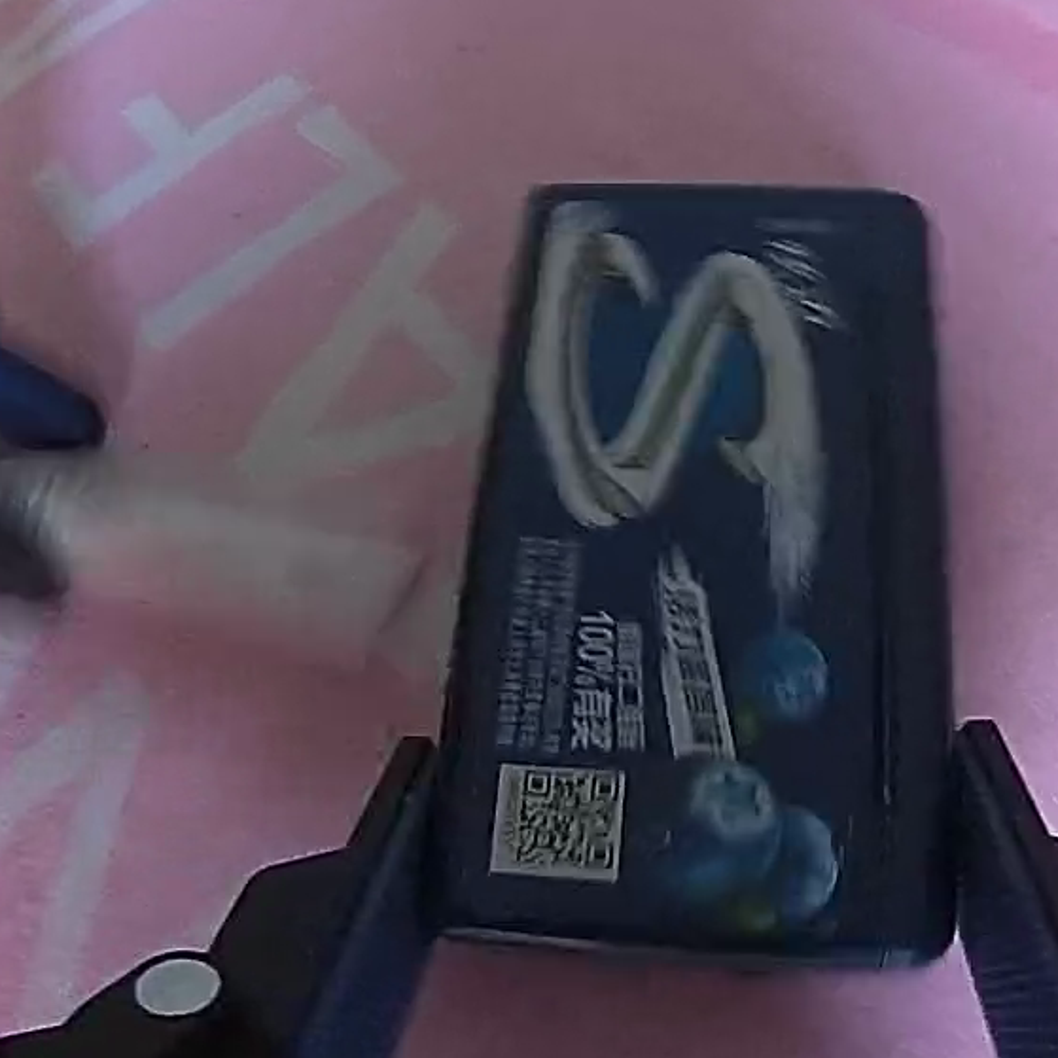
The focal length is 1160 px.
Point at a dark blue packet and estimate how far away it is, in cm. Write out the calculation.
Position in the image: (705, 619)
Opposite edges: (468, 568), (945, 579)
Apparent size = √((945 - 468)² + (579 - 568)²) = 477 px
Real size ≈ 4.7 cm
Depth = focal length · real size / apparent size = 1160 · 4.7 / 477 = 11.4 cm
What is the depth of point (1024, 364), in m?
0.146
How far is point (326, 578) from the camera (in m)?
0.135
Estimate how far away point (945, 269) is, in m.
0.154
